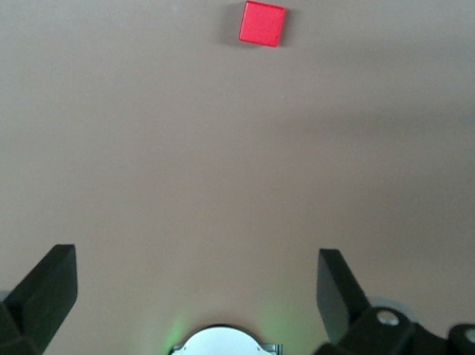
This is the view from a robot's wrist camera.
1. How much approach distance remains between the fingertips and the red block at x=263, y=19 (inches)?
14.3in
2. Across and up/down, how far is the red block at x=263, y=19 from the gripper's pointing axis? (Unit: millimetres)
Right: 61mm and up: 155mm
